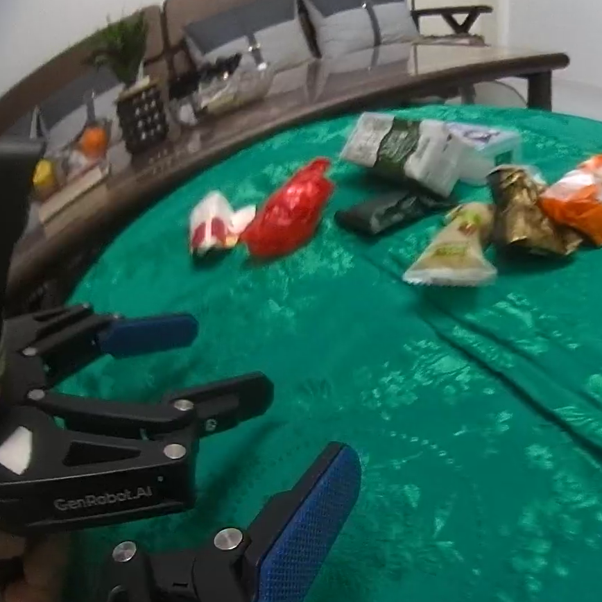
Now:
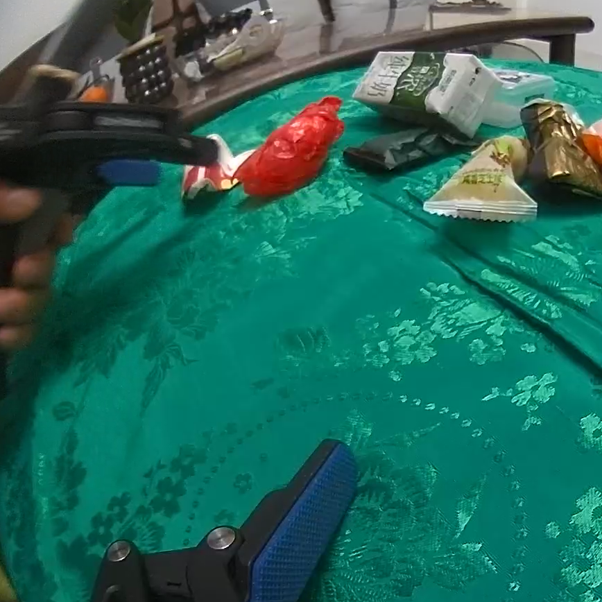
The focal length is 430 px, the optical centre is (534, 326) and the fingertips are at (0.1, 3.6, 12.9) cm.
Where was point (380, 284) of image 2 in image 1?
[370, 343]
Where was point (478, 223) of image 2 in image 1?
[448, 288]
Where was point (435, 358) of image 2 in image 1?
[417, 402]
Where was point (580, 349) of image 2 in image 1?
[528, 392]
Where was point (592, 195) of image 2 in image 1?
[548, 254]
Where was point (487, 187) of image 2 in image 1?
[454, 258]
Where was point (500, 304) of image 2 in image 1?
[467, 356]
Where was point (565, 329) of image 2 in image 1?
[517, 376]
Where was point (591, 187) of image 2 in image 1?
[547, 248]
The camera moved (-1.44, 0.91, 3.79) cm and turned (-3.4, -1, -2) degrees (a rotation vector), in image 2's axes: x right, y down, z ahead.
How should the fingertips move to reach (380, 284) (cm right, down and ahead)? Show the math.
Match in image 1: (370, 343)
Lens distortion: small
With the camera's turn undone = (370, 343) rotated by (3.4, 1, 2) degrees = (379, 312)
Parallax in y = 312 − 284 = 28 px
Pixels from centre = 312 − 326 = -14 px
Depth = (focal length × move down − pixels from centre × move ahead) / parallax = (430 × 0.91 − (-14) × 3.79) / 28 = (391.3 − (-53.06)) / 28 = 444.36 / 28 = 15.9 cm
Right of the camera ≈ -6.0 cm
Down from the camera ≈ -1.6 cm
From the fingertips = (right, down, depth) − fingertips = (-6.0, -1.6, 15.9) − (0.1, 3.6, 12.9) = (-6.1, -5.2, 3.0) cm
Would the fingertips close on that exact spot? no
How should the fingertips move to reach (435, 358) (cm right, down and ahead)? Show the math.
Match in image 1: (417, 402)
Lens distortion: too large to triangulate
Depth by eye ≈ 13.7 cm
Right of the camera = (x − centre x) × depth / focal length = (435 − 534) × 13.7 / 430 = -3.2 cm
Down from the camera = (y − centre y) × depth / focal length = (358 − 326) × 13.7 / 430 = 1.0 cm
From the fingertips = (right, down, depth) − fingertips = (-3.2, 1.0, 13.7) − (0.1, 3.6, 12.9) = (-3.3, -2.6, 0.8) cm
Would the fingertips close on that exact spot? no
